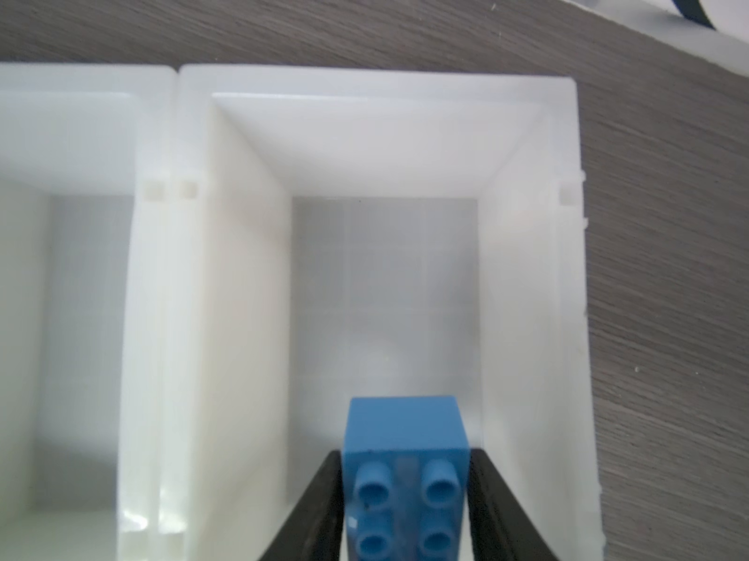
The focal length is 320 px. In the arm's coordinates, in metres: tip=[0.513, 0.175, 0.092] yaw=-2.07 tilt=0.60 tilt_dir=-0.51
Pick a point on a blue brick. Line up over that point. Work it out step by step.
Blue brick: at (404, 441)
Going straight down, the gripper lands at: (404, 464)
Error right in the image ≈ 0.000 m
Error up in the image ≈ 0.011 m
Image right, in the arm's axes = (cos(yaw), sin(yaw)) = (cos(-2.07), sin(-2.07)) = (-0.479, -0.878)
Image up, in the arm's axes = (-sin(yaw), cos(yaw)) = (0.878, -0.479)
Move = error right × image right + error up × image up = 0.000 × (-0.479, -0.878) + 0.011 × (0.878, -0.479) = (0.010, -0.005) m
Goal = tip + move = (0.513, 0.175) + (0.010, -0.005) = (0.523, 0.170) m
Length of the move = √(0.010² + (-0.005)²) = 0.011 m
Lined up before moving (within 0.02 m)? 0.011 < 0.02, so yes
